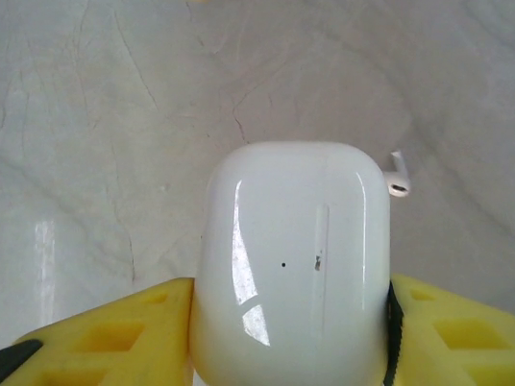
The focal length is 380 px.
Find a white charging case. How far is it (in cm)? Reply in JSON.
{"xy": [292, 282], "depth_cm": 7.6}
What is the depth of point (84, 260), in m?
0.213
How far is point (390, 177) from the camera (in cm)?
24.4
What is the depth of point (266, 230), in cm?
8.0
